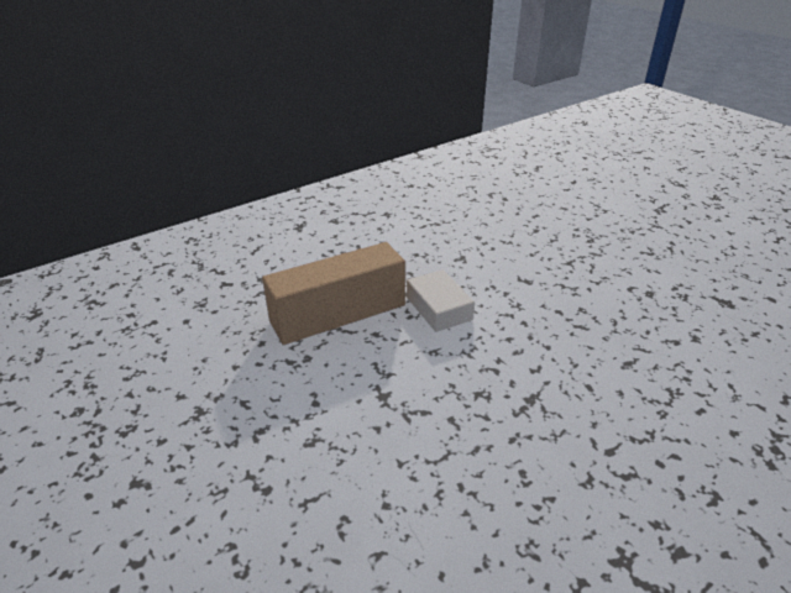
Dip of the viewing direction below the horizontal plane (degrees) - 37 deg
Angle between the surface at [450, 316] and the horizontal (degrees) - 89 deg
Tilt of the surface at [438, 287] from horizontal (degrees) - 0 deg
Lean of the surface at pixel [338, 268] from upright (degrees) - 90 deg
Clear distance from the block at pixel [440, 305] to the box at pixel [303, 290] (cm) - 0.5 cm
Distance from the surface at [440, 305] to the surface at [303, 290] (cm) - 8.5 cm
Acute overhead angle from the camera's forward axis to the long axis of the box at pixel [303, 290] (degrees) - 62 deg
